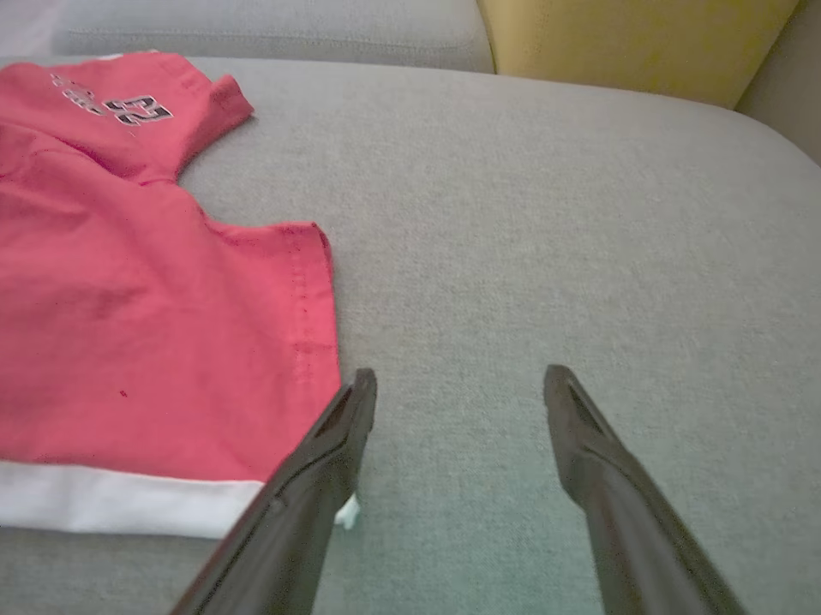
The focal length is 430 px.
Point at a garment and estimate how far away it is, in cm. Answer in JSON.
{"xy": [122, 345], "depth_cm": 17.1}
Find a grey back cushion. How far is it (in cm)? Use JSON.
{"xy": [587, 228], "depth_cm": 25.9}
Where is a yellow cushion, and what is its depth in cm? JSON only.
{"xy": [679, 48], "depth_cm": 46.6}
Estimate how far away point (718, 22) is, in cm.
44.3
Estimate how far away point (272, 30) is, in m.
0.51
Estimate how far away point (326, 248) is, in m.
0.21
